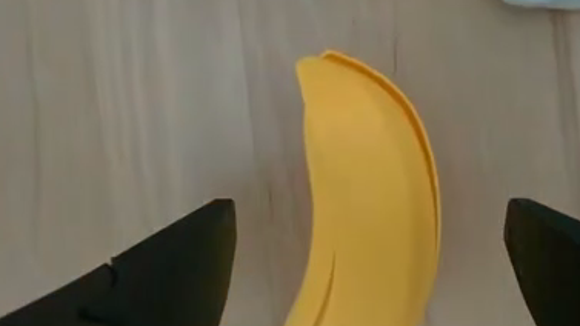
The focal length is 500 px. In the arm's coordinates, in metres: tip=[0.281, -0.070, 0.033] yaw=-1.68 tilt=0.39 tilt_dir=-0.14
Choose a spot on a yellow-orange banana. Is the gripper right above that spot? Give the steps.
Yellow-orange banana: pixel (365, 242)
Spot straight below the gripper: (372, 220)
Error right in the image ≈ -0.002 m
Error up in the image ≈ -0.005 m
Image right, in the arm's axes = (cos(yaw), sin(yaw)) = (cos(-1.68), sin(-1.68)) = (-0.109, -0.994)
Image up, in the arm's axes = (-sin(yaw), cos(yaw)) = (0.994, -0.109)
Move = error right · image right + error up · image up = -0.002 · (-0.109, -0.994) + (-0.005) · (0.994, -0.109) = (-0.005, 0.003) m
New position = tip + move = (0.281, -0.070) + (-0.005, 0.003) = (0.276, -0.067) m
Distance to move = √((-0.005)² + 0.003²) = 0.006 m
Lined up (within 0.02 m)? 0.006 < 0.02, so yes
